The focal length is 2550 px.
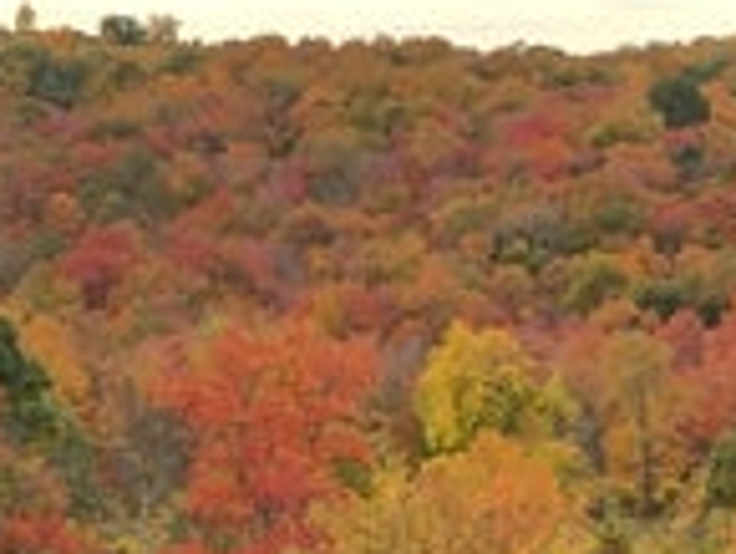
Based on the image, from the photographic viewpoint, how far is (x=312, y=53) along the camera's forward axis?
30498mm

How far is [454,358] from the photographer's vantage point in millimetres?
22558

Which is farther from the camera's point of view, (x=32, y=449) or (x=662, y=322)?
(x=662, y=322)

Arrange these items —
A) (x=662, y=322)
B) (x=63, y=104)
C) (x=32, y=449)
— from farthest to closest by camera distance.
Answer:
(x=63, y=104)
(x=662, y=322)
(x=32, y=449)

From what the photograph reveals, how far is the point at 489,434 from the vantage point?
2173 centimetres

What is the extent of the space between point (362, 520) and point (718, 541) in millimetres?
2765

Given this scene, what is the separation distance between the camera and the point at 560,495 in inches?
817

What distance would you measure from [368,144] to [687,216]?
13.5ft

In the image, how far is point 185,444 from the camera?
2134 cm

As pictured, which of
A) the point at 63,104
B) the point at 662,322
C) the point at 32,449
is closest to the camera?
the point at 32,449

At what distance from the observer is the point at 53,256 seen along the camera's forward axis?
24.5m

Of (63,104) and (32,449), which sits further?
(63,104)

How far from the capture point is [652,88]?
27.9m

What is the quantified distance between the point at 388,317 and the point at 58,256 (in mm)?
3195

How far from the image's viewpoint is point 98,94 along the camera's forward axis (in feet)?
92.5

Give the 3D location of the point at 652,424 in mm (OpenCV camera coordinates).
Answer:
(2480, 1284, 22123)

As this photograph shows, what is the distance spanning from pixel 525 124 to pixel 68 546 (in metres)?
12.1

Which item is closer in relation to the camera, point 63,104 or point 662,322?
point 662,322

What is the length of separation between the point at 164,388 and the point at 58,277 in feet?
9.28

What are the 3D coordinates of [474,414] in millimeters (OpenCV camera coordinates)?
(938, 1204, 22323)

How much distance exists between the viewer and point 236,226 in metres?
25.9

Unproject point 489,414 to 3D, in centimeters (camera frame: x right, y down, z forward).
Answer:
(107, 120, 2232)

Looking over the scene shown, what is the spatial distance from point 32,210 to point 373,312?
349cm
